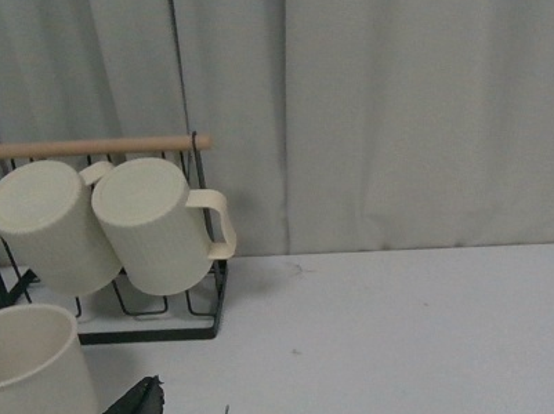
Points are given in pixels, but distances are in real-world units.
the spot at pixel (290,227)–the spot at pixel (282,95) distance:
15.3 cm.
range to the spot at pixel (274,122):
55.9 cm.
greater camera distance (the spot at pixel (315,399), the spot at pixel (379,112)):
The spot at pixel (379,112).
